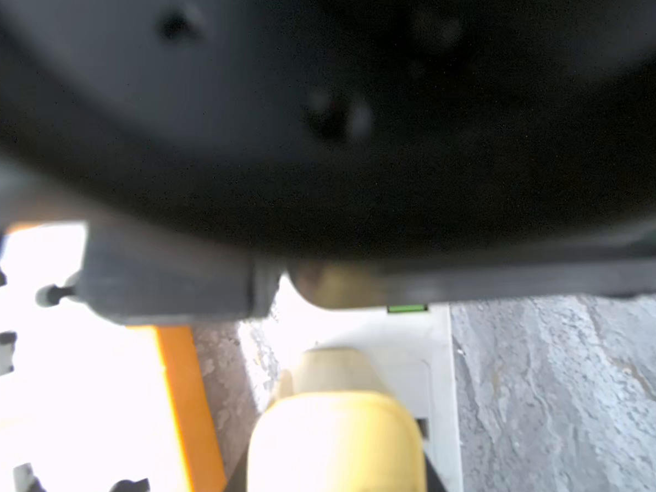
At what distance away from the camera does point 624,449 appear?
0.142m

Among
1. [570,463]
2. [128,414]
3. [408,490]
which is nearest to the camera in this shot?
[408,490]

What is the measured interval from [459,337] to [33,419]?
130 mm

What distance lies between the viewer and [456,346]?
0.448ft

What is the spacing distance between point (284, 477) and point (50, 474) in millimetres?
79

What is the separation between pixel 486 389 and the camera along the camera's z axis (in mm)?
137

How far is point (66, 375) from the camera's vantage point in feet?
0.323

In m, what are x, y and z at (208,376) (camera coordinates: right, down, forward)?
(-0.039, 0.040, 0.126)

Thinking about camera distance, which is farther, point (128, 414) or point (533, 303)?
point (533, 303)

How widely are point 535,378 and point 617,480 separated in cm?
4.9

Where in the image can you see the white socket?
(437, 364)

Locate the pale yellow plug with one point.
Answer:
(334, 438)

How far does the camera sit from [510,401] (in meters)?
0.137

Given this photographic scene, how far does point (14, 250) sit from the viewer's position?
0.322 feet

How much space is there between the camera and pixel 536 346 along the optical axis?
0.463 feet

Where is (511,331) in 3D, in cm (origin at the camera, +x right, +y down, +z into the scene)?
(7.0, 3.0, 14.0)

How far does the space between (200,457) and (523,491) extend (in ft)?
0.372

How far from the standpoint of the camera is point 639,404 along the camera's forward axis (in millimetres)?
145
